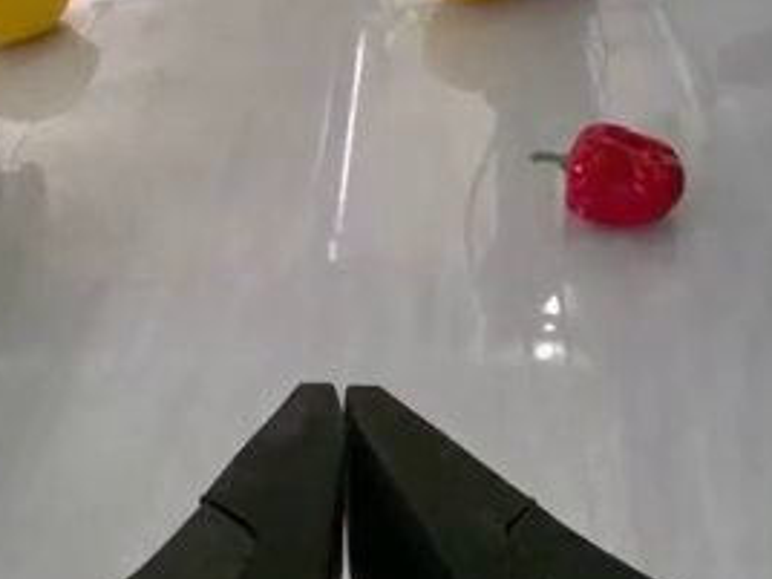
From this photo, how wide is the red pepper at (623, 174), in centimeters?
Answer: Approximately 3.4 cm
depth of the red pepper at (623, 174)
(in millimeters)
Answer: Approximately 280 mm
